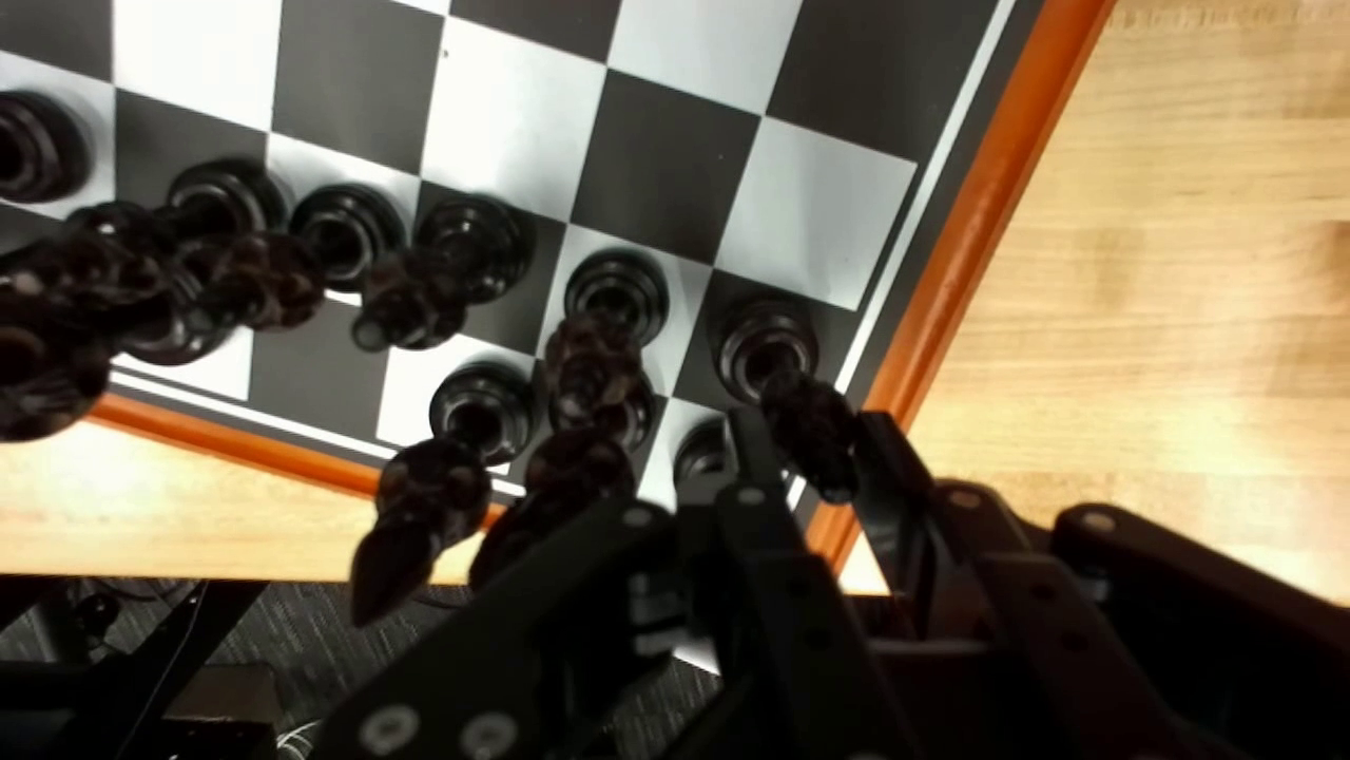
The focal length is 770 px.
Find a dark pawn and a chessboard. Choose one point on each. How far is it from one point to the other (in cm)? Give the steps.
Dark pawn: at (44, 151), depth: about 19.6 cm
Chessboard: at (729, 135), depth: about 19.0 cm
Difference in the image plane: about 17.2 cm
Depth difference = 19.6 - 19.0 = 0.6 cm
Distance = sqrt(difference in the image plane^2 + depth difference^2) = sqrt(17.2^2 + 0.6^2) = 17.2 cm
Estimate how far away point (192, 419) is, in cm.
24.1
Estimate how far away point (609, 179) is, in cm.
19.7
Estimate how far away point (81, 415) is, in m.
0.17
